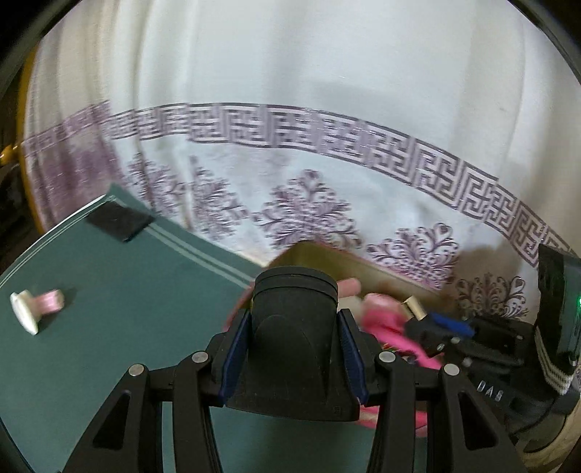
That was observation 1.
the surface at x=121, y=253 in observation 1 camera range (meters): 0.28
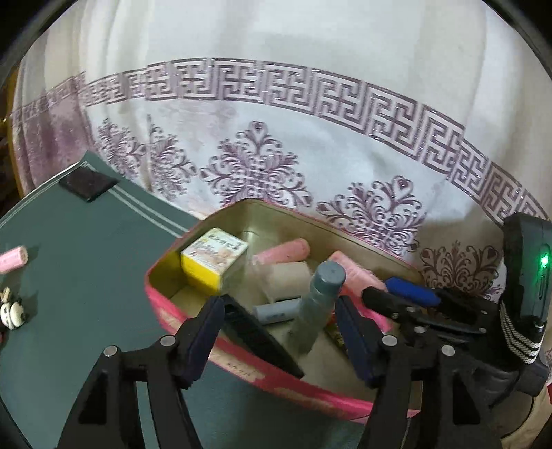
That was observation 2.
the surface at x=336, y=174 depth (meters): 0.20
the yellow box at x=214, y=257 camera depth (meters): 0.18
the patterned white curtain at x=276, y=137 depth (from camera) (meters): 0.20
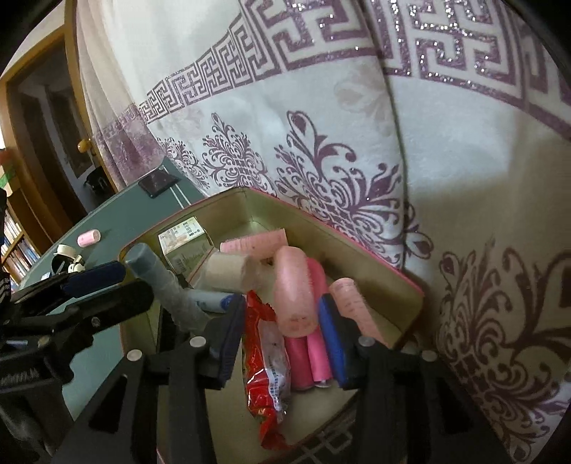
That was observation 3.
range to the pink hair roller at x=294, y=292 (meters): 0.14
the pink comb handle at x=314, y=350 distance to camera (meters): 0.13
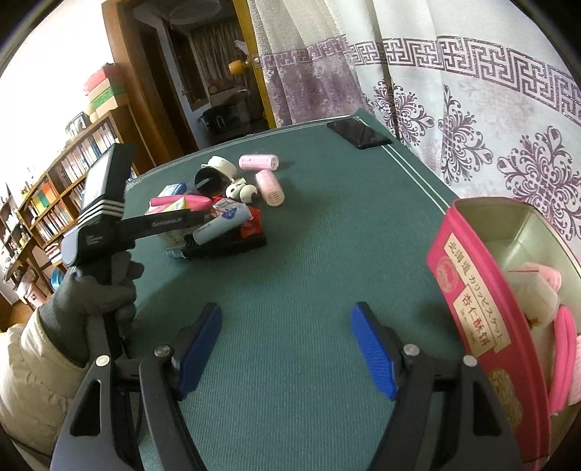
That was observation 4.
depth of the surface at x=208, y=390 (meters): 0.15
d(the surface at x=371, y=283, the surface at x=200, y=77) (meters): 3.69
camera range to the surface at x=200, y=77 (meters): 2.45
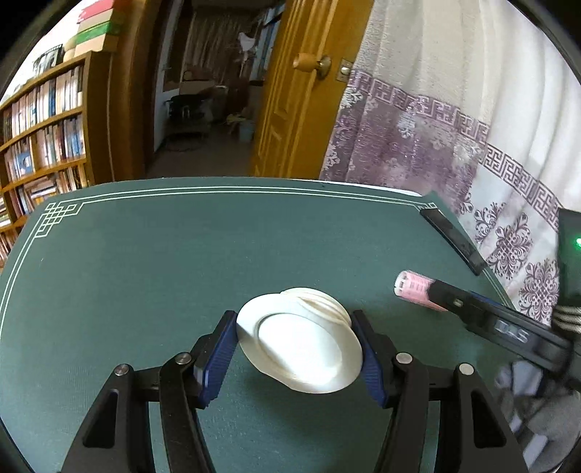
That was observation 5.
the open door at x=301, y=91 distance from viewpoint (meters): 0.52
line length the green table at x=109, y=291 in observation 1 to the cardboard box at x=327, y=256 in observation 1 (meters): 0.31
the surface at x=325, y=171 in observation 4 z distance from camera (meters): 0.33
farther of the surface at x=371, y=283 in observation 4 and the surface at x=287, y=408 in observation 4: surface at x=371, y=283 in observation 4
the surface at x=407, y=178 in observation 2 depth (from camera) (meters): 0.16
